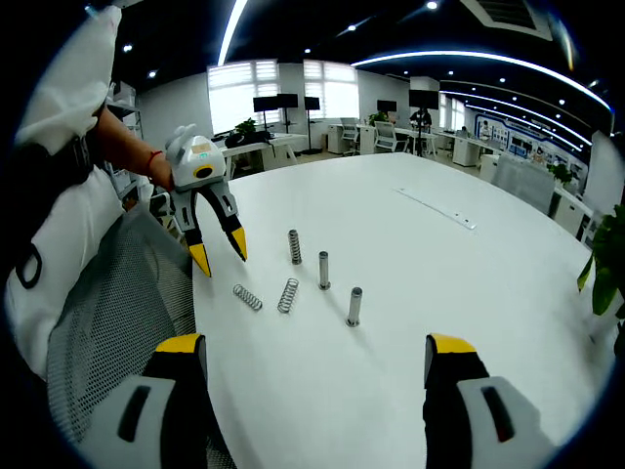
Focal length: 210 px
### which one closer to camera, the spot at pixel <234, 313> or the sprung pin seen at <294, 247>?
The spot at pixel <234, 313>.

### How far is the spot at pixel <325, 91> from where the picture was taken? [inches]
163.5 in.

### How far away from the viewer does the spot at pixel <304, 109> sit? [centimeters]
421.1 cm.

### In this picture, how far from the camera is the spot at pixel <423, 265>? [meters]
0.315 m.

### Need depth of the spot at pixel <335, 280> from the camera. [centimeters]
30.2 cm.

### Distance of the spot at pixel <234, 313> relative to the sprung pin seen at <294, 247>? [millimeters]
136 mm.

